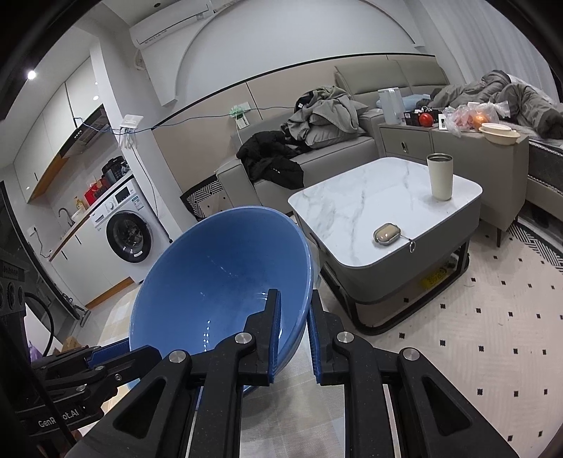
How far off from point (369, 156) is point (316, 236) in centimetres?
132.2

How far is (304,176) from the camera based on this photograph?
64.38 inches

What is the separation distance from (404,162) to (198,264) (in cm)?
111.0

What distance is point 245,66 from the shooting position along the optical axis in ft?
5.606

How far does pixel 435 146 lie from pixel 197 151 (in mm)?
2188

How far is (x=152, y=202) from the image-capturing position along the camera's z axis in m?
1.642

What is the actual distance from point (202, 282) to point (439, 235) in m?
0.639

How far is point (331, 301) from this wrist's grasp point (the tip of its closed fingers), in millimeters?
883

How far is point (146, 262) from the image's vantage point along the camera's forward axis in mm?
1856

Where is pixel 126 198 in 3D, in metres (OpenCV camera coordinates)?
(-1.506, -0.398, 1.504)

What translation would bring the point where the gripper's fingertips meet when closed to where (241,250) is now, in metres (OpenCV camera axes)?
(-0.054, -0.029, 0.092)

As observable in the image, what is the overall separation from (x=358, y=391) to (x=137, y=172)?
6.852ft

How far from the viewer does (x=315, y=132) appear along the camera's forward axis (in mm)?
1707

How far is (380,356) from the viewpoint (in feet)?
0.227

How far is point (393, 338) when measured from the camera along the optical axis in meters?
0.689

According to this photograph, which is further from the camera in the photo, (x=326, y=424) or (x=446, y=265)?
(x=446, y=265)

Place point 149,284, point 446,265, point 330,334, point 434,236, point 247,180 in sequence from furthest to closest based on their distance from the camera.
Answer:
point 247,180 > point 446,265 > point 434,236 > point 149,284 > point 330,334

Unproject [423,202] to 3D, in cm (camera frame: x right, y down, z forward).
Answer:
(45.0, -13.9, 63.3)

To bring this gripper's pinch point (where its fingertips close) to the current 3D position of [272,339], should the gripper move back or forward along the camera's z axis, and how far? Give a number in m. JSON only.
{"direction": "back", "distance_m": 0.047}

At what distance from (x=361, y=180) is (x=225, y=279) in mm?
873

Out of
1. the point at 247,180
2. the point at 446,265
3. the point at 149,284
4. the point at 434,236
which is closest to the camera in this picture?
the point at 149,284

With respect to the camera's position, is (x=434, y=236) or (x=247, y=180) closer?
(x=434, y=236)

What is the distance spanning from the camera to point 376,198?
2.503ft

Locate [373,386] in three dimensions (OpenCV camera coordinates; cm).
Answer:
(2.5, 4.4, 5.2)

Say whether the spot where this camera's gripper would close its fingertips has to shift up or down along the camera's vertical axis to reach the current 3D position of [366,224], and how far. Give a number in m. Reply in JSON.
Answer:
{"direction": "up", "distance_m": 0.094}

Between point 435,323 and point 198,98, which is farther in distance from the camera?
point 198,98

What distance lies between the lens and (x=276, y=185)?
1.625 metres
